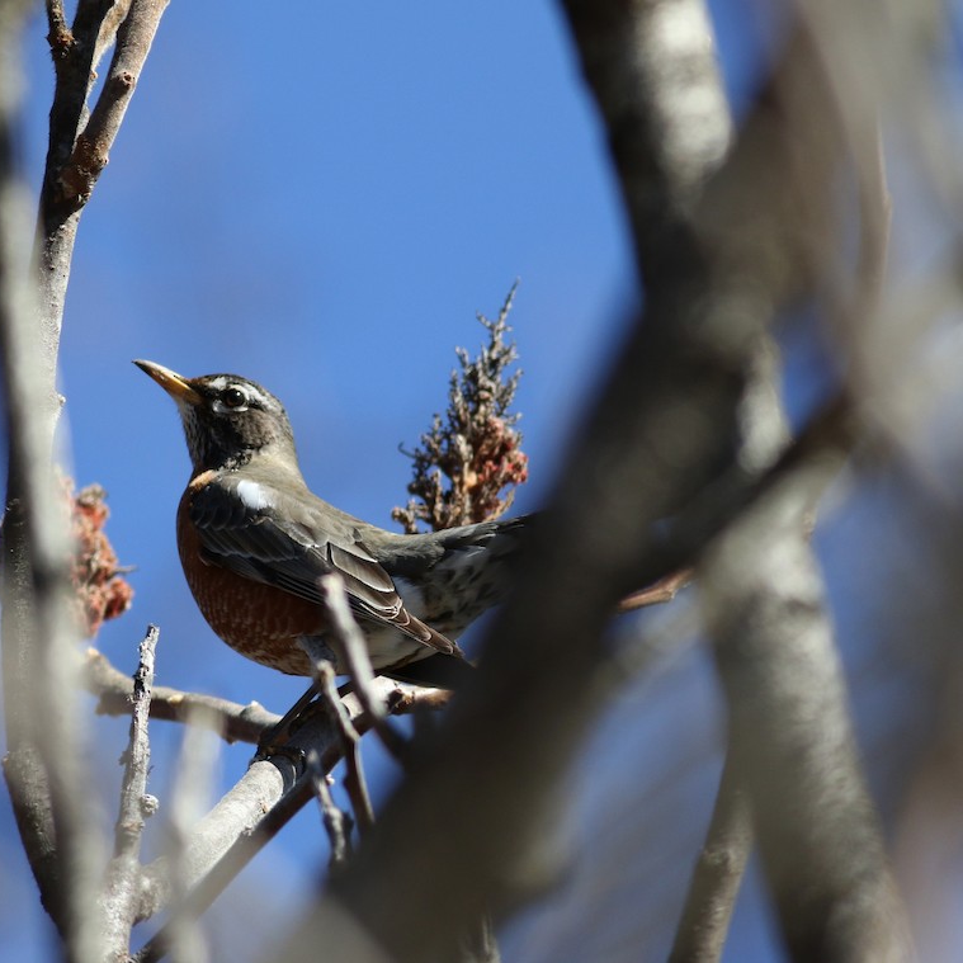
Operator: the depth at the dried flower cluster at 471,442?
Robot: 32.8 inches
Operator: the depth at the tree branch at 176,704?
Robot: 32.8 inches
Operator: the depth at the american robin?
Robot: 38.3 inches
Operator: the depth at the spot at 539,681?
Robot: 16.8 inches
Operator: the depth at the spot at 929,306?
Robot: 16.9 inches
